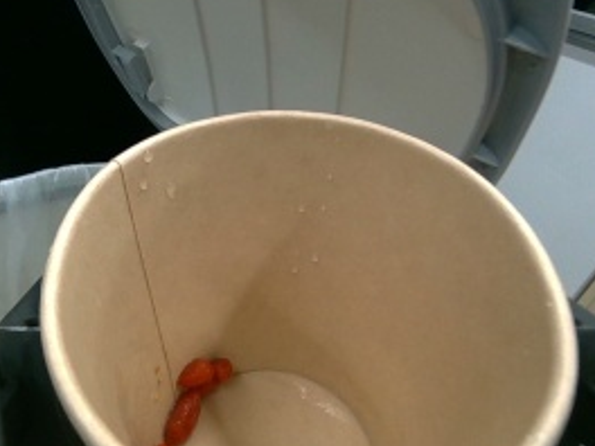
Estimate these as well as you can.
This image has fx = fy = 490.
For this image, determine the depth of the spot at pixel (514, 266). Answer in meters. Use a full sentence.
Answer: From where the picture was taken, the spot at pixel (514, 266) is about 0.083 m away.
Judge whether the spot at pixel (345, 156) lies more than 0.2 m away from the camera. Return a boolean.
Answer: False
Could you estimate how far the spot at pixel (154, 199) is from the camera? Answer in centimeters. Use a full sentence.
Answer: The estimated depth of the spot at pixel (154, 199) from the camera is 9.2 cm.
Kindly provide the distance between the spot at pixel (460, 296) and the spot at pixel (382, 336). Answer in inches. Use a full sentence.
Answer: The distance of the spot at pixel (460, 296) from the spot at pixel (382, 336) is about 1.3 in.
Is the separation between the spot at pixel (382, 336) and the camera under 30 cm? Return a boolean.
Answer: True
